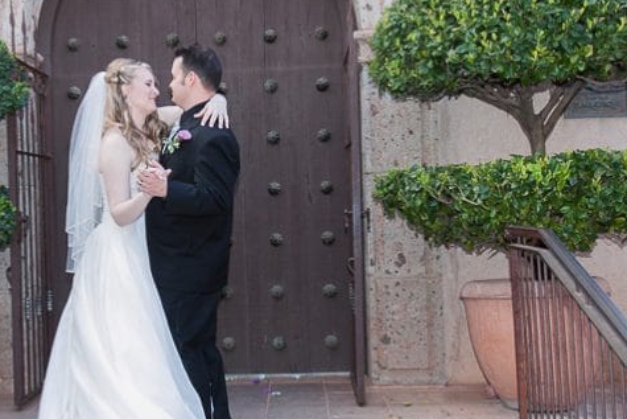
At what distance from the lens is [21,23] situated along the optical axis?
632 cm

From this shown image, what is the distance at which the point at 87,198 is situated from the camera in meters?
4.42

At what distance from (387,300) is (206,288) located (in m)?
2.15

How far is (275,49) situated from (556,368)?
3424 millimetres

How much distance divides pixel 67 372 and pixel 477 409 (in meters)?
2.51

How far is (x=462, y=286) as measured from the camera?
20.2ft

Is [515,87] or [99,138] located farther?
[515,87]

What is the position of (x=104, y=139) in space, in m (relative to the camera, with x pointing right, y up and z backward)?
(-0.89, 0.30, -4.21)

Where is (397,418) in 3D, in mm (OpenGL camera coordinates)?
(455, -1140, -5590)

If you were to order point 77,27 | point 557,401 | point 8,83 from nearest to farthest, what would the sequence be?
point 557,401
point 8,83
point 77,27

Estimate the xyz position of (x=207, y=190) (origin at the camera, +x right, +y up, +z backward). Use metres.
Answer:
(-0.45, 0.08, -4.22)

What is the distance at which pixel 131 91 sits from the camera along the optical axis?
4254mm

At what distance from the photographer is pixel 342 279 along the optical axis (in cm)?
680

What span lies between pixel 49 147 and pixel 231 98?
1272 millimetres

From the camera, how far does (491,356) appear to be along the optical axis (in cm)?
565

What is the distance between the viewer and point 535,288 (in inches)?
175

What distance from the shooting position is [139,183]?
4.02 metres

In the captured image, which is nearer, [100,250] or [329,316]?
[100,250]

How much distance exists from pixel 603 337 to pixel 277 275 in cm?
382

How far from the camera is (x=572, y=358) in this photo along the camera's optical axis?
3862 mm

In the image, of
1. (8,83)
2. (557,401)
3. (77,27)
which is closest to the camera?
(557,401)

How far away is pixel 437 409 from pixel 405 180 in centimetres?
134

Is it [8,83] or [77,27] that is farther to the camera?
[77,27]
